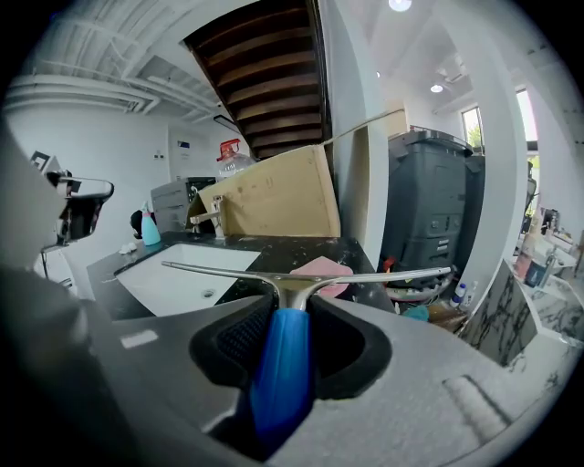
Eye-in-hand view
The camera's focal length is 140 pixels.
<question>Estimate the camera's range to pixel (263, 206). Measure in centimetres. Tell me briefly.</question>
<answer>In camera coordinates, pixel (263, 206) has a depth of 46 cm.</answer>
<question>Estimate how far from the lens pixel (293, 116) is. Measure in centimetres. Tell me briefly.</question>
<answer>The range from the camera to pixel (293, 116) is 156 cm.</answer>
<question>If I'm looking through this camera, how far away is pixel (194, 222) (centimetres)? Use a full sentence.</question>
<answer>In this image, the depth of pixel (194, 222) is roughly 37 cm.</answer>
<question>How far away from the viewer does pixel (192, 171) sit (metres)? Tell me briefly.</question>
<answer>The distance from the camera to pixel (192, 171) is 2.14 m.</answer>
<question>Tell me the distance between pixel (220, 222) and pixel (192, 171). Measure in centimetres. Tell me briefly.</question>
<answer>Pixel (220, 222) and pixel (192, 171) sit about 257 cm from each other.</answer>
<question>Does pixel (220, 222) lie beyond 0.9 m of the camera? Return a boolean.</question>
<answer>False</answer>
